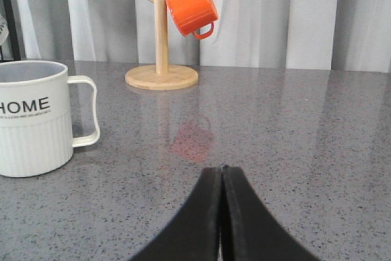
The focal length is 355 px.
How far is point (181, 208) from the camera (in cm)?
8.6
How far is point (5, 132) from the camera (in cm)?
32.5
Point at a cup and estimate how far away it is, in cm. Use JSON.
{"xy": [30, 118], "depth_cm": 32.7}
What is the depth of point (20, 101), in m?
0.318
